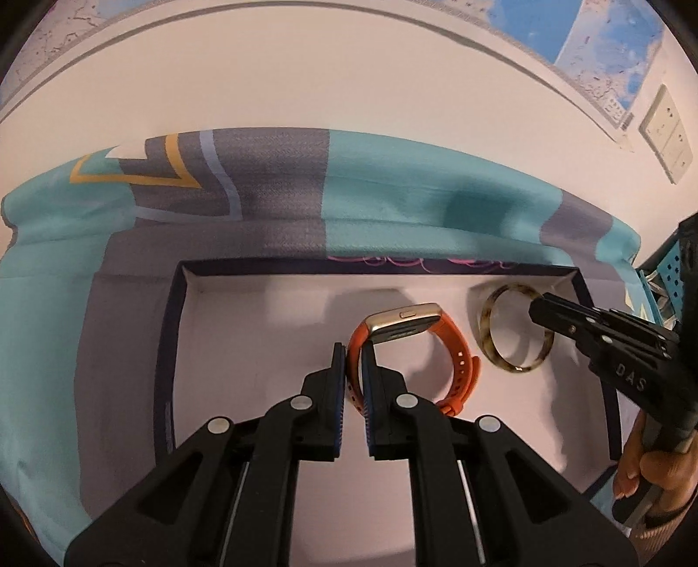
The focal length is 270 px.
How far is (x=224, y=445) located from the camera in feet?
0.189

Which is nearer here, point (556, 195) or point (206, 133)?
point (206, 133)

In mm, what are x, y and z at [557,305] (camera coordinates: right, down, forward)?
(137, 15, 138)

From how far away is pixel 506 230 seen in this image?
24.5 cm

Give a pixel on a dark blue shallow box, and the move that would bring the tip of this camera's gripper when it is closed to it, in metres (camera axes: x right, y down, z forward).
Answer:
(172, 349), offset (-0.083, -0.003, -0.027)

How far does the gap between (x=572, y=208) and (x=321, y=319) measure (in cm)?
30.9

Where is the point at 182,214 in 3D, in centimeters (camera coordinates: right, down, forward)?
(-14.0, -5.6, 18.6)

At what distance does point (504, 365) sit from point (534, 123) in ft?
0.661

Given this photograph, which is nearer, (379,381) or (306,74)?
(379,381)

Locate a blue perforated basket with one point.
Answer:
[655, 271]

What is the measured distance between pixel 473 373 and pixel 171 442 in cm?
15.2

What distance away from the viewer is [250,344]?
12.9 centimetres

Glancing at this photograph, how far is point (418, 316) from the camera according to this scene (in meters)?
0.126

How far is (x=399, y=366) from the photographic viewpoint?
139 mm

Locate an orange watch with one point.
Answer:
(454, 345)

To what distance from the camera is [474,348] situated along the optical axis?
152 mm

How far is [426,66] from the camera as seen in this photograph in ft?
0.433

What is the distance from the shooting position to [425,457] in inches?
2.14

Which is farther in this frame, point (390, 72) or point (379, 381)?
point (390, 72)

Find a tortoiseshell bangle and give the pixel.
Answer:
(489, 345)

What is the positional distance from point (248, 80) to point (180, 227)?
111 mm
